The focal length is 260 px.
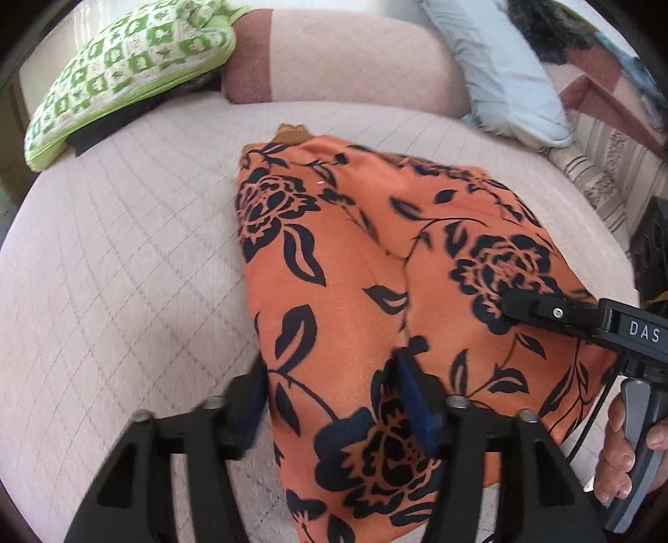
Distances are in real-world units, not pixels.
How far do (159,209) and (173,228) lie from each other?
0.048 m

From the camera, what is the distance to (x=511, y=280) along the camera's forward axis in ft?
0.359

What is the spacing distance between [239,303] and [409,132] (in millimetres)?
413

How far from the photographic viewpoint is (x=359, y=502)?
3.11 inches

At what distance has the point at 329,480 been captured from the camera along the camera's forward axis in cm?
7.7

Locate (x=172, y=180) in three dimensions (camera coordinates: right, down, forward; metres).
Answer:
(-0.215, -0.142, 0.273)

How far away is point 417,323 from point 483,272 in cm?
4.5

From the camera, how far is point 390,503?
85 millimetres

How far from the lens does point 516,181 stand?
0.343 metres

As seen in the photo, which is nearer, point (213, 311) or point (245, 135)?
point (213, 311)

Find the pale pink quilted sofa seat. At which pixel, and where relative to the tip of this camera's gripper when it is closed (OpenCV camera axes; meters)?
[125, 259], offset (-0.224, -0.064, 0.079)

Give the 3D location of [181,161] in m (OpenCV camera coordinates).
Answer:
(-0.223, -0.183, 0.296)

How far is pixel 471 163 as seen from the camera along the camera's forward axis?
13.98 inches

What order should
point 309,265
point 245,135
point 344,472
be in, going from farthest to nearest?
point 245,135 > point 309,265 > point 344,472

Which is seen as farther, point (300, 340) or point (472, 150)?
point (472, 150)

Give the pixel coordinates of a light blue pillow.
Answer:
(501, 67)

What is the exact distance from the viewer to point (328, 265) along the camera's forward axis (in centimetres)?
11.2

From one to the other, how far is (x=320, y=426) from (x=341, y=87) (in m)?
0.615

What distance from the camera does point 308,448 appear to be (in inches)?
3.23

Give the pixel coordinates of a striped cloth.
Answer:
[601, 167]
